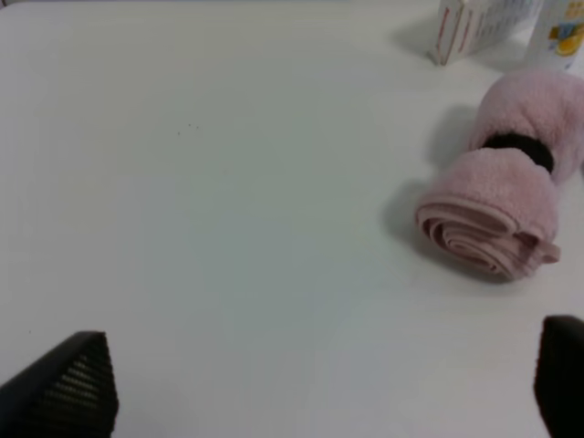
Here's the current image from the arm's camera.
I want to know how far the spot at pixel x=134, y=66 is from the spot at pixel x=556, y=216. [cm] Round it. 42cm
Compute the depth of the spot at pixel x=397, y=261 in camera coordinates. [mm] 428mm
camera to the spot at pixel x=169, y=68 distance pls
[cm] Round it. 57cm
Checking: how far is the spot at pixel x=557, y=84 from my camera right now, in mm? 426mm
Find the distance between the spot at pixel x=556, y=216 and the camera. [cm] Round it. 39cm
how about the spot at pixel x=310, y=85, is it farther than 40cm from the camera yes
